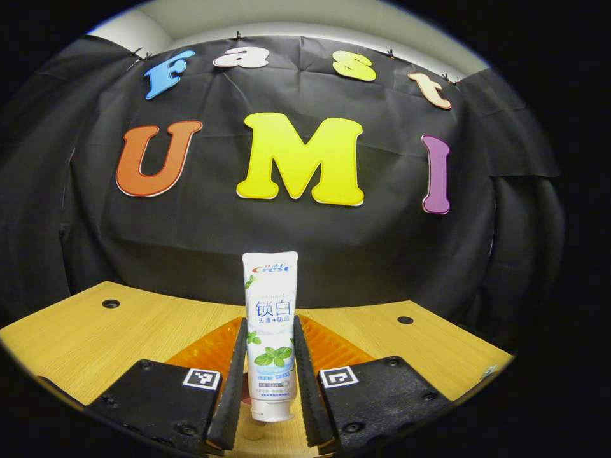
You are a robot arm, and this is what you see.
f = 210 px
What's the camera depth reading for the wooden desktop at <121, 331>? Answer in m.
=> 0.218 metres
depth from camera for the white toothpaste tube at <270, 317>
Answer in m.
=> 0.116 metres
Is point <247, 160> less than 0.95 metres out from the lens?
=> yep
